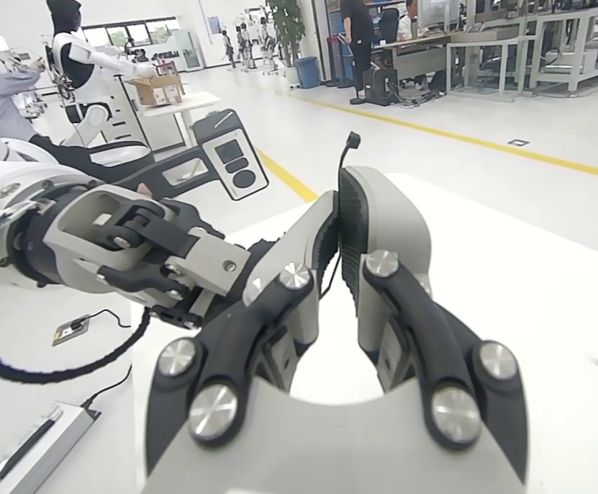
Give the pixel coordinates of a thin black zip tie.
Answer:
[352, 141]

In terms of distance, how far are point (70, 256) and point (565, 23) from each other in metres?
4.349

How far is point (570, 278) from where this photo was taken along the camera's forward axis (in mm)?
393

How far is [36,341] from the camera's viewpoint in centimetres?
166.0

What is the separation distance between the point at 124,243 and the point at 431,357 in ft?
0.557

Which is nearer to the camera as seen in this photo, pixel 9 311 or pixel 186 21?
pixel 9 311

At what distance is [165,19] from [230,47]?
4.130ft

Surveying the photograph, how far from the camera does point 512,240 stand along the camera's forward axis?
46.6 centimetres

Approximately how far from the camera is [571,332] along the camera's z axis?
0.343m

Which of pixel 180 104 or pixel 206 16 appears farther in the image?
pixel 206 16

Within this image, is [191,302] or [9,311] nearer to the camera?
[191,302]

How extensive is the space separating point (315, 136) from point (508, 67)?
247.6 centimetres

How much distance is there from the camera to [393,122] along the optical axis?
305.5 cm

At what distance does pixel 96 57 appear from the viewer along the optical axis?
2.292 meters

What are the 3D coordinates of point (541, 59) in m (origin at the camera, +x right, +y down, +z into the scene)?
(2.664, -2.041, 2.885)

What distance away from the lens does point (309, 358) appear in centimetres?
40.0

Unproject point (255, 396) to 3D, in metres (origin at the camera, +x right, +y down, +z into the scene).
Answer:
(-0.007, 0.027, 0.070)

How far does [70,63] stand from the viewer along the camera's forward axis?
7.469ft
